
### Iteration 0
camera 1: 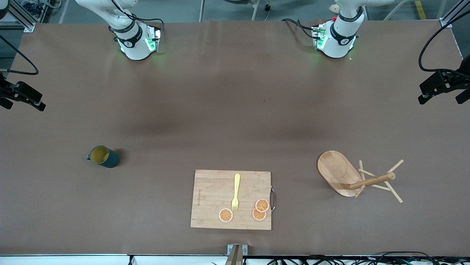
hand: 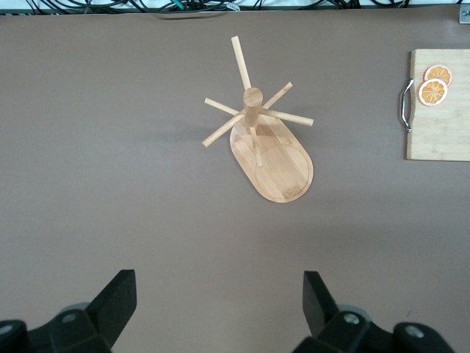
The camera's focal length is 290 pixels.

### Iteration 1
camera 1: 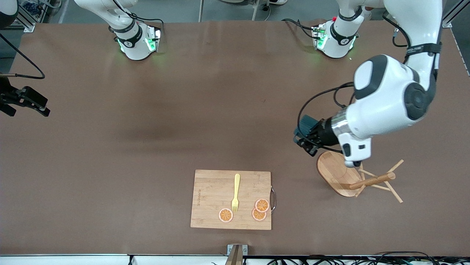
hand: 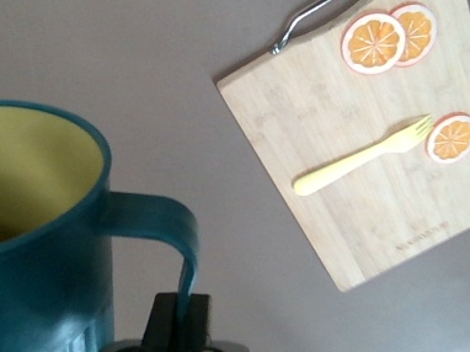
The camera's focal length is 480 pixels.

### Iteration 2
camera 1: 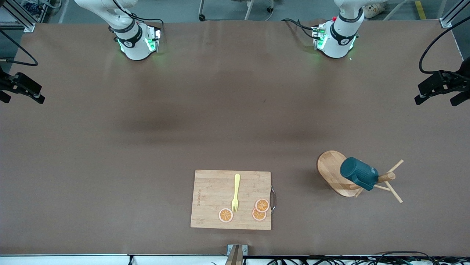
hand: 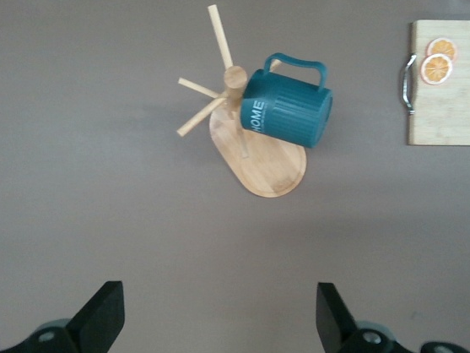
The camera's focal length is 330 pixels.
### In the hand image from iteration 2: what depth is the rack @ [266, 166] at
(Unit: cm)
Roughly 63.2cm.

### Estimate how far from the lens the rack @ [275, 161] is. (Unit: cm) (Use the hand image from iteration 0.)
Roughly 63.3cm.

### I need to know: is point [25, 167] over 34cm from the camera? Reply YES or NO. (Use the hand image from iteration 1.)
NO.

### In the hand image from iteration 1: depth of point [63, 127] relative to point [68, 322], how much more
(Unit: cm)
Roughly 2.4cm.

